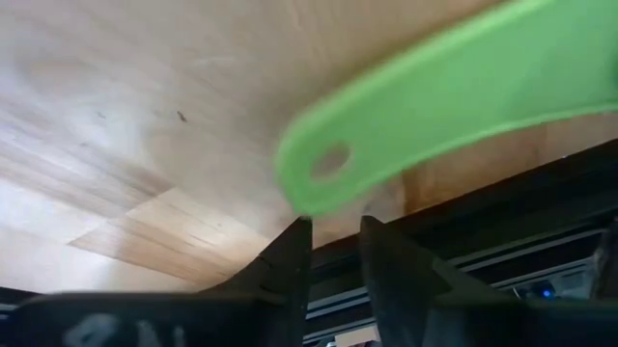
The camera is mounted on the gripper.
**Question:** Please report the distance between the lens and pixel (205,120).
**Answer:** 0.064 m.

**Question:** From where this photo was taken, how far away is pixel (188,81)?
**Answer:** 0.057 m.

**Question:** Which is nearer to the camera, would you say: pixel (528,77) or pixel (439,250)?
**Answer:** Pixel (528,77).

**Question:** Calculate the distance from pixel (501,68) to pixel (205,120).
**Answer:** 0.061 m.

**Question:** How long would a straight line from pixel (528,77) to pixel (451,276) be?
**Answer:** 0.045 m.

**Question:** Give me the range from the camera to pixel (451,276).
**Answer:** 0.061 m.

